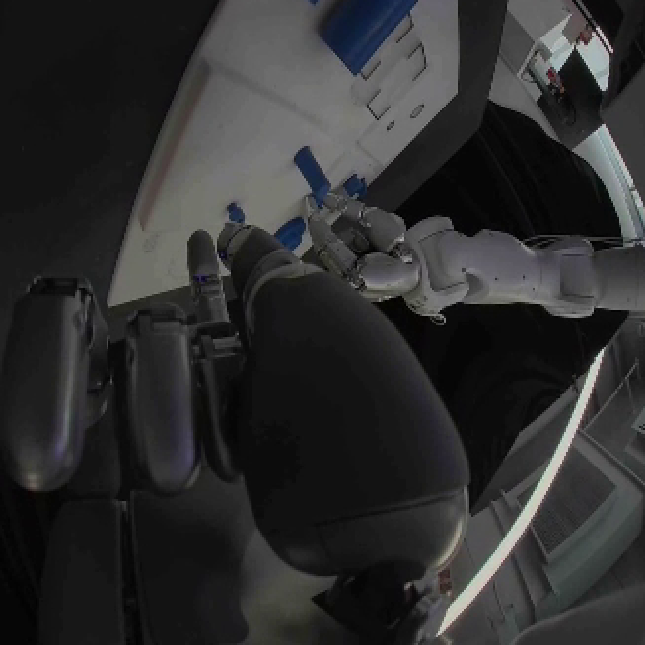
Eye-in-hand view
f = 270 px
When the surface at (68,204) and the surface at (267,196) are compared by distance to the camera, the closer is the surface at (68,204).
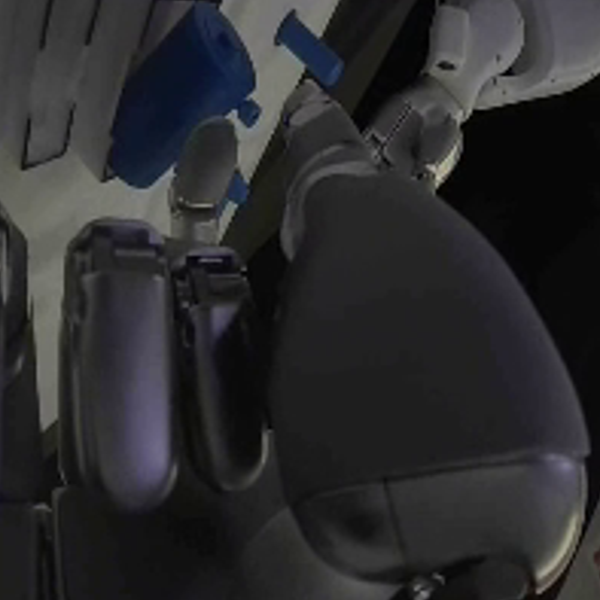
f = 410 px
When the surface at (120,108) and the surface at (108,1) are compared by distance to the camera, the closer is the surface at (108,1).
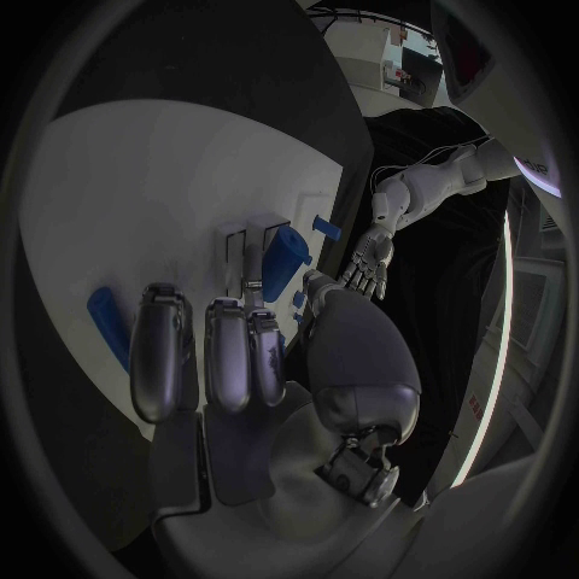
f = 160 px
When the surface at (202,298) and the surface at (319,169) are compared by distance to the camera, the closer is the surface at (202,298).
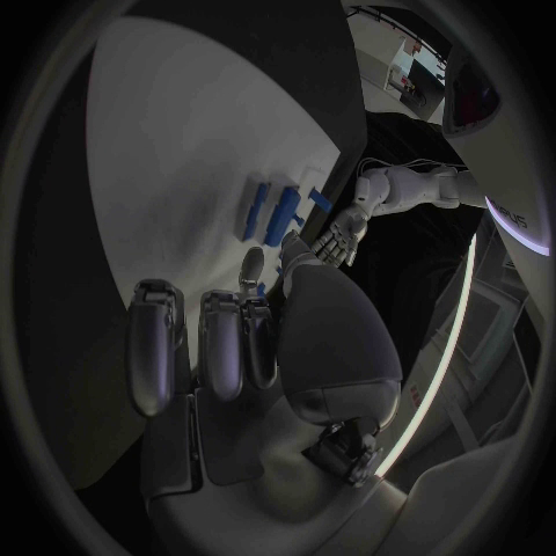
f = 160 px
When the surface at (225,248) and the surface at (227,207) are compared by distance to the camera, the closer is the surface at (227,207).
